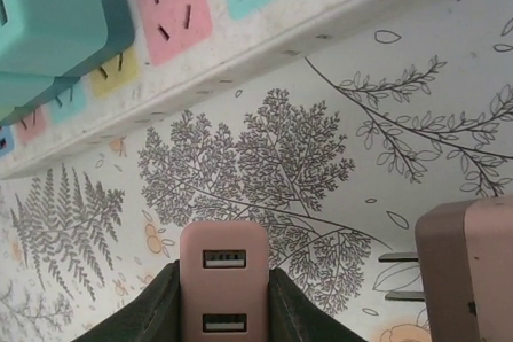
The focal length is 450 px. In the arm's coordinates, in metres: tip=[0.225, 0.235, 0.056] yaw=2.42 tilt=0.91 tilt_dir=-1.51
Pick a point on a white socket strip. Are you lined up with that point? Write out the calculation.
White socket strip: at (242, 26)
Going straight down, the gripper lands at: (303, 245)
Offset right in the image ≈ -0.006 m
Offset up in the image ≈ 0.079 m
Image right, in the arm's axes = (cos(yaw), sin(yaw)) = (cos(2.42), sin(2.42)) = (-0.751, 0.661)
Image up, in the arm's axes = (-sin(yaw), cos(yaw)) = (-0.661, -0.751)
Move = offset right × image right + offset up × image up = -0.006 × (-0.751, 0.661) + 0.079 × (-0.661, -0.751) = (-0.048, -0.063) m
New position = tip + move = (0.225, 0.235) + (-0.048, -0.063) = (0.177, 0.172) m
Length of the move = √((-0.048)² + (-0.063)²) = 0.079 m
Lined up (within 0.02 m)? 0.079 ≥ 0.02, so no
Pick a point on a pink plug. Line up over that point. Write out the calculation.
Pink plug: at (223, 313)
Going straight down, the gripper lands at: (303, 245)
Offset right in the image ≈ 0.016 m, after correcting for the viewing angle (in raw pixels, the point is left of the landing spot)
Offset up in the image ≈ 0.000 m
Image right, in the arm's axes = (cos(yaw), sin(yaw)) = (cos(2.42), sin(2.42)) = (-0.751, 0.661)
Image up, in the arm's axes = (-sin(yaw), cos(yaw)) = (-0.661, -0.751)
Move = offset right × image right + offset up × image up = 0.016 × (-0.751, 0.661) + 0.000 × (-0.661, -0.751) = (-0.012, 0.011) m
New position = tip + move = (0.225, 0.235) + (-0.012, 0.011) = (0.213, 0.246) m
Length of the move = √((-0.012)² + 0.011²) = 0.016 m
Lined up to begin with (within 0.02 m)? 0.016 < 0.02, so yes
